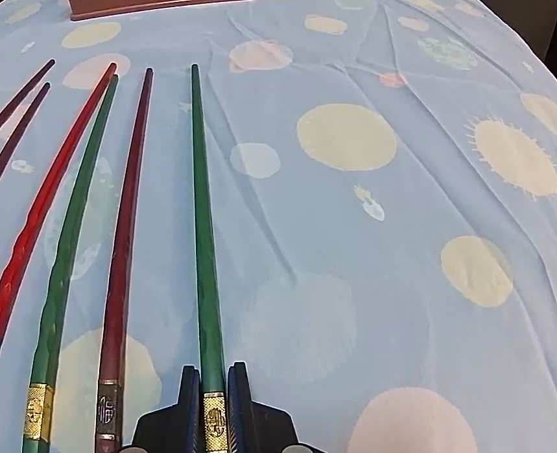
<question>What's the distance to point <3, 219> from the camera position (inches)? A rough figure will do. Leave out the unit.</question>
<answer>6</answer>
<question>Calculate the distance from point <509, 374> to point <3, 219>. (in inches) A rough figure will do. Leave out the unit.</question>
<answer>9</answer>
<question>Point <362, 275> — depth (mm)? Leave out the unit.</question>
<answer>148</answer>
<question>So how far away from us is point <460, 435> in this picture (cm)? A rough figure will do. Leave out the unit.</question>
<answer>11</answer>
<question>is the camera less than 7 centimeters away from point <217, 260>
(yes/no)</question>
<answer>no</answer>
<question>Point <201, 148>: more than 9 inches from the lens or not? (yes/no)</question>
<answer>no</answer>
